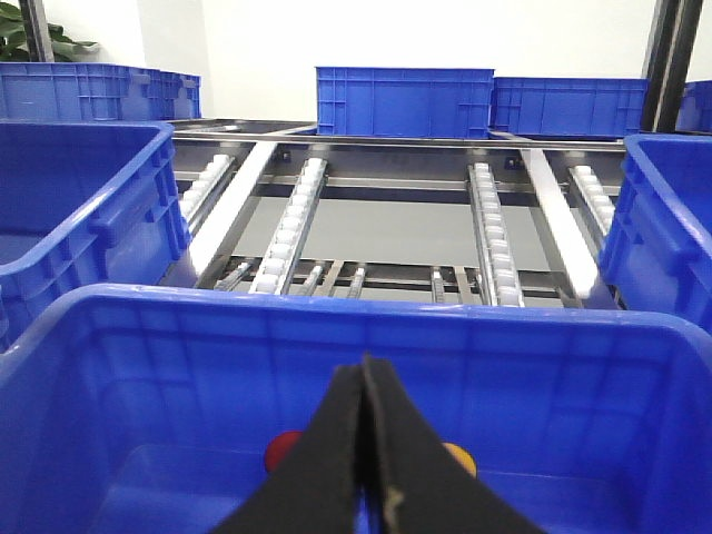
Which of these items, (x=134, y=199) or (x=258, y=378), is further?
(x=134, y=199)

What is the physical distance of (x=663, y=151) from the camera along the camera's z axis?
24.75 inches

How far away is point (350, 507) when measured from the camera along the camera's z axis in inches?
2.63

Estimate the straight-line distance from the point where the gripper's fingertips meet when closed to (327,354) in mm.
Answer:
277

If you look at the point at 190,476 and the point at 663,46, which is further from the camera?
the point at 663,46

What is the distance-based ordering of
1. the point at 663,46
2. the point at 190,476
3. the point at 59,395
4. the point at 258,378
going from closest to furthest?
the point at 59,395 < the point at 258,378 < the point at 190,476 < the point at 663,46

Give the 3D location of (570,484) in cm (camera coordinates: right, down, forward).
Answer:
(17.1, 18.1, 43.4)

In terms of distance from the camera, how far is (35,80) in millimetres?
1414

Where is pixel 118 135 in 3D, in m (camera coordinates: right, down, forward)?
(-0.287, -0.146, 0.676)

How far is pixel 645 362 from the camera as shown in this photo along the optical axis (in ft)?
1.205

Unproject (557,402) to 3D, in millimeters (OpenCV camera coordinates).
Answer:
(147, 106, 395)

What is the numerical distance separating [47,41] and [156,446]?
1.862 m

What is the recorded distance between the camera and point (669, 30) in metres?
1.540

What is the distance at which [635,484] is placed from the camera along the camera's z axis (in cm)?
40.5

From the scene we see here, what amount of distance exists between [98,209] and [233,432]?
23.6 cm

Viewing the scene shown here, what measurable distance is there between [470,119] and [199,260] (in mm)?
896

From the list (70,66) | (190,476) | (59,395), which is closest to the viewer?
(59,395)

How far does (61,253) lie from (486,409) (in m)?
0.361

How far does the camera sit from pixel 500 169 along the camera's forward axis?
100.9cm

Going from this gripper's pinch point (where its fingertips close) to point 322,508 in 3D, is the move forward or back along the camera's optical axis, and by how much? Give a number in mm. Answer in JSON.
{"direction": "back", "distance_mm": 50}

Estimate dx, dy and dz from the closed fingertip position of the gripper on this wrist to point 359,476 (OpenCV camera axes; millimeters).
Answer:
(-2, 4, -28)

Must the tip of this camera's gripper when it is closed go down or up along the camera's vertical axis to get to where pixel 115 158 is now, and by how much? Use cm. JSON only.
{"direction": "up", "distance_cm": 15.2}

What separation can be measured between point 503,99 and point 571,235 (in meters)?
1.036

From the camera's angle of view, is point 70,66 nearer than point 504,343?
No

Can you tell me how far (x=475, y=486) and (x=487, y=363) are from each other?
1.058ft

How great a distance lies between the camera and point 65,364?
372 mm

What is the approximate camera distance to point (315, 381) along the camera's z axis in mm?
406
